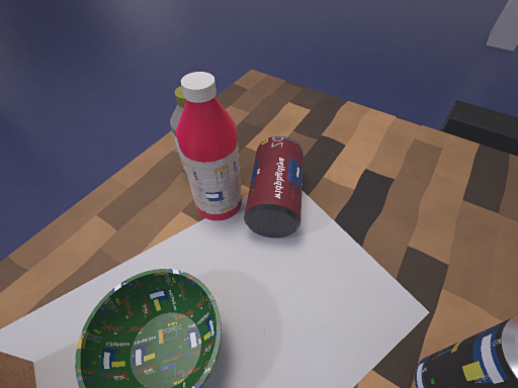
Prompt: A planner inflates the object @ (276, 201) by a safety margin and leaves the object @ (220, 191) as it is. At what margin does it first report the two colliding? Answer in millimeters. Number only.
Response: 12

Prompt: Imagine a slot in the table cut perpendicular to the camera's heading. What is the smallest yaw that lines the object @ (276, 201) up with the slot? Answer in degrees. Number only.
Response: 83

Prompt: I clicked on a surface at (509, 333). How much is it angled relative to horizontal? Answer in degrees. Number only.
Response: 45

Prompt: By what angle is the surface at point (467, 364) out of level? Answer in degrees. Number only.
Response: 90

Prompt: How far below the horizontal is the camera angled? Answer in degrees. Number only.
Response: 51

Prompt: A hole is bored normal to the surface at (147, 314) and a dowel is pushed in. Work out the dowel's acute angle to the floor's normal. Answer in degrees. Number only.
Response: 50

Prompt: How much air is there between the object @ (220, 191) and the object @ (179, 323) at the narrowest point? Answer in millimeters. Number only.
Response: 97

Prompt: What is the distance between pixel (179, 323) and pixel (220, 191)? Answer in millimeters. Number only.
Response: 144

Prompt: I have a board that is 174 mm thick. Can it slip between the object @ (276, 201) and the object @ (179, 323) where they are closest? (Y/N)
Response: N

